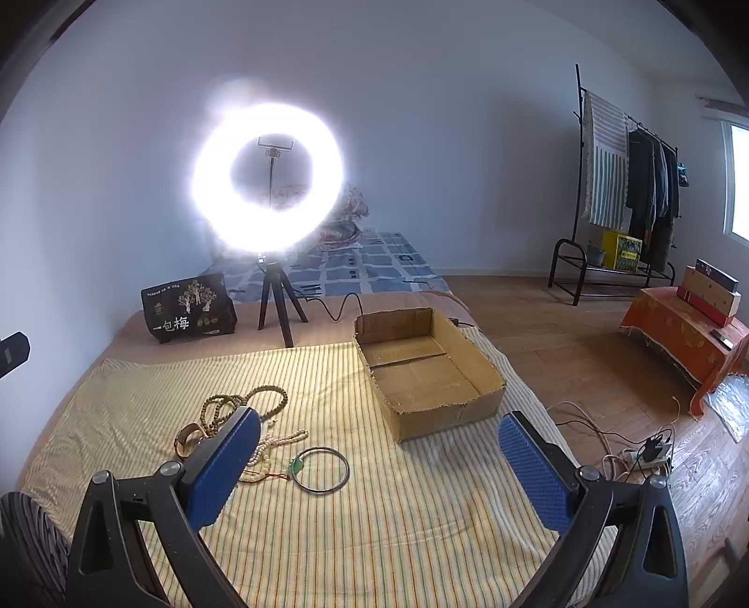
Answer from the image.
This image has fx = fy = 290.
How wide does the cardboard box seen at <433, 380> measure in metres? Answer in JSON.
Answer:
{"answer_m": 0.181}
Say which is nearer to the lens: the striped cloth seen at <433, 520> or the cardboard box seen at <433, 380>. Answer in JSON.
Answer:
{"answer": "striped cloth"}
